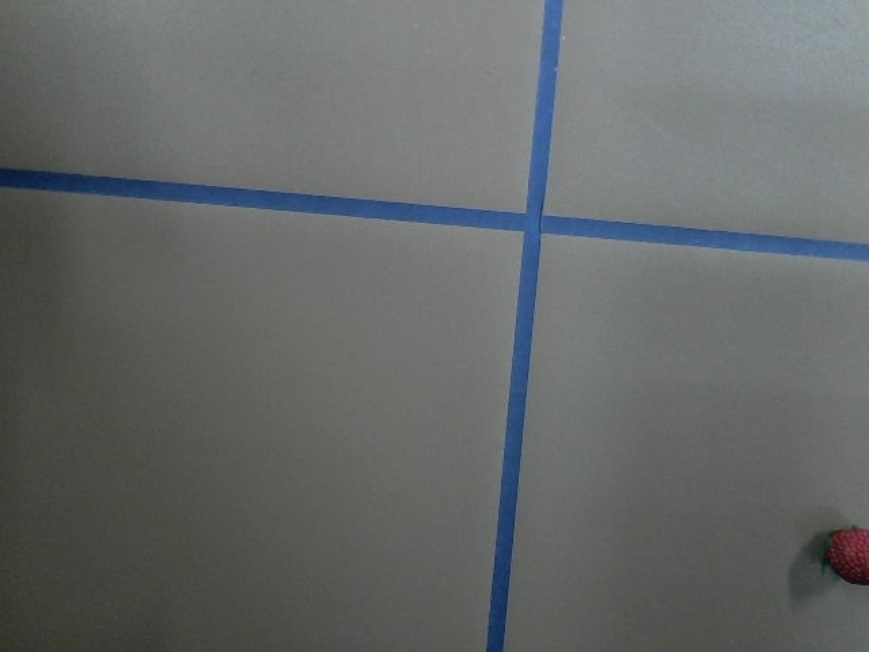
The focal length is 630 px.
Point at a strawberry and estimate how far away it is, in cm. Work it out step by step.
Location: (846, 553)
Opposite edges: (846, 527), (846, 580)
Apparent span = 580 - 527 = 53 px
Real span ≈ 2.8 cm
Distance from the camera = focal length × real span / apparent span = 630 × 2.8 / 53 = 33.3 cm
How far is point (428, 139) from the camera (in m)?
0.345
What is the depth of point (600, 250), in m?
0.352
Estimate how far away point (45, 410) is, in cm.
35.0
